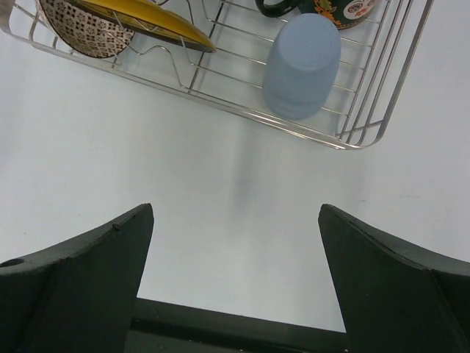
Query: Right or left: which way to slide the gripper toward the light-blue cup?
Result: Right.
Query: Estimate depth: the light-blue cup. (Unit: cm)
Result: ~23.5 cm.
